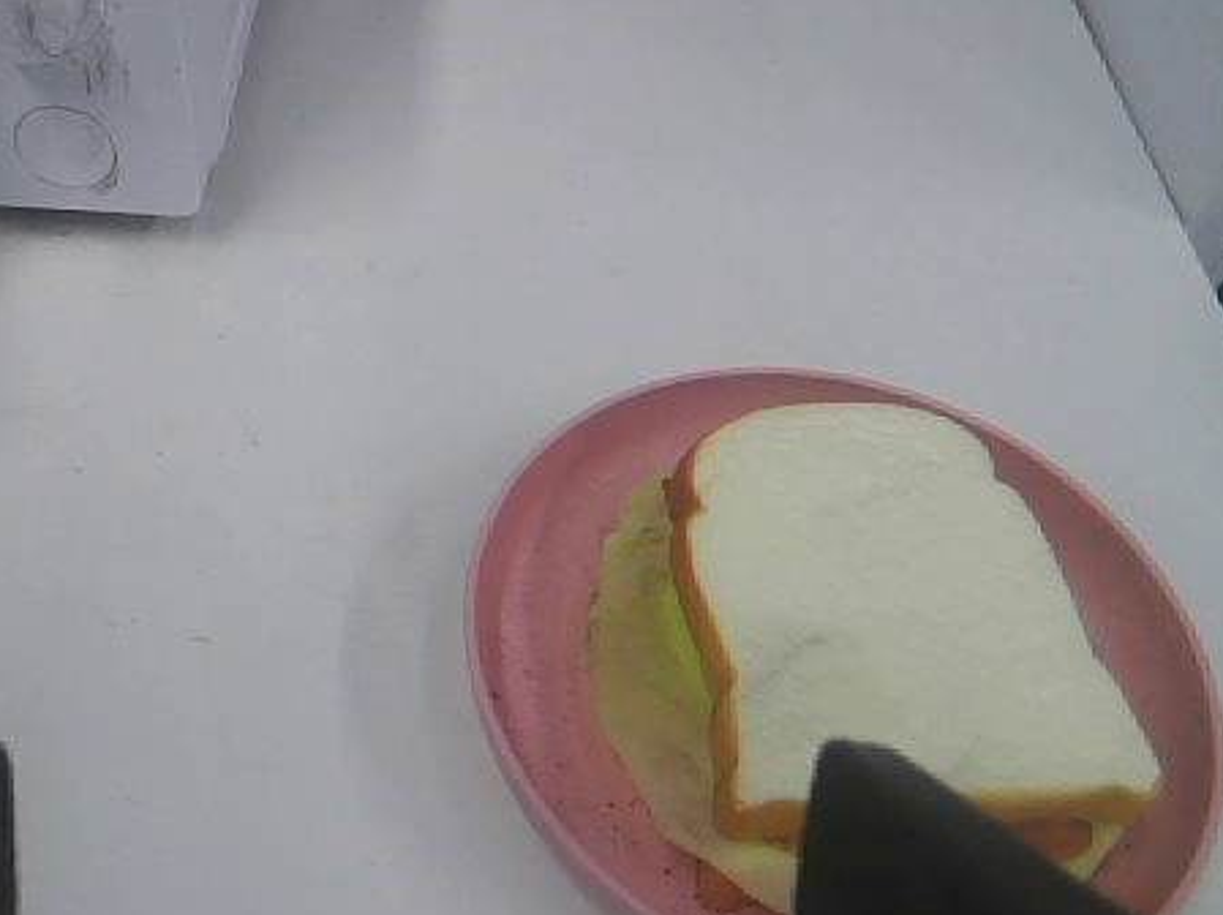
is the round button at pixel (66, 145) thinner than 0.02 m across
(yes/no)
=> No.
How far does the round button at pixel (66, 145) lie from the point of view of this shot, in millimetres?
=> 493 mm.
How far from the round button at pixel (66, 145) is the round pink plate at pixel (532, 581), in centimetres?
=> Looks like 23.4 cm.
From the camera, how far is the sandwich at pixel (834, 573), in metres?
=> Estimated at 0.371 m.
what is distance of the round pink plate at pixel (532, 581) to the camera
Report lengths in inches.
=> Maybe 16.6 in.
